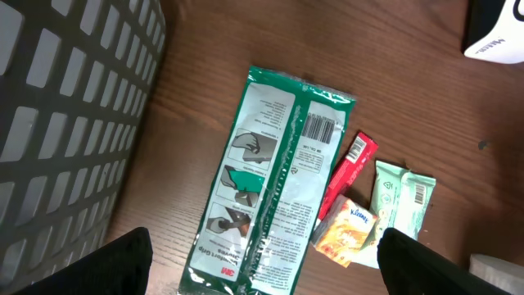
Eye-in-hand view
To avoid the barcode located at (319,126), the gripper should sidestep left.
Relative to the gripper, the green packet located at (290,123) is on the right.
